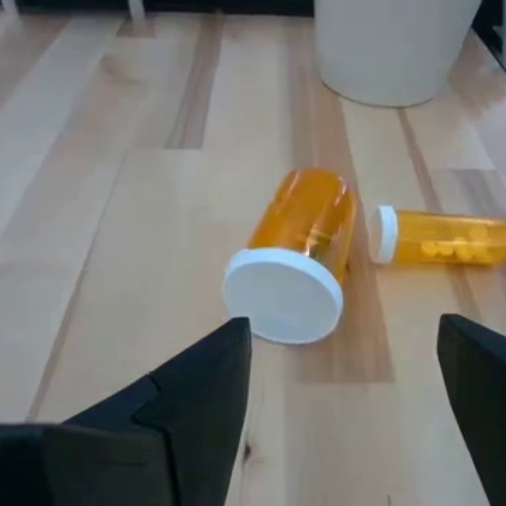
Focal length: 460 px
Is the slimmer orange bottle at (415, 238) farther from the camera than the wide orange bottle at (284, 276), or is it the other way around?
the slimmer orange bottle
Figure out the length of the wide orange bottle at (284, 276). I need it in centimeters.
7.5 cm
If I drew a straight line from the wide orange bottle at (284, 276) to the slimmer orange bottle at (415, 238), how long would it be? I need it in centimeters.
7.5 cm
